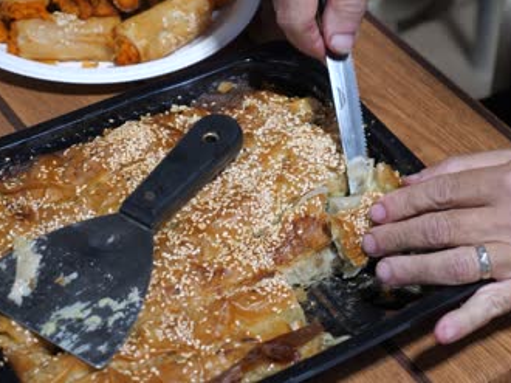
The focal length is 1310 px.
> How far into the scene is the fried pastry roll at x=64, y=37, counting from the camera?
108.1 centimeters
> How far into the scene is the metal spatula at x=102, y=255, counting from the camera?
87.3 centimeters
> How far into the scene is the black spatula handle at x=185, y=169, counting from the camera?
91.7 centimeters
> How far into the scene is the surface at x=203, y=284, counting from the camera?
88.4 centimeters
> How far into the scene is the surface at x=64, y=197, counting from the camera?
92.6 centimeters
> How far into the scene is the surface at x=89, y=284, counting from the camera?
85.6 centimeters
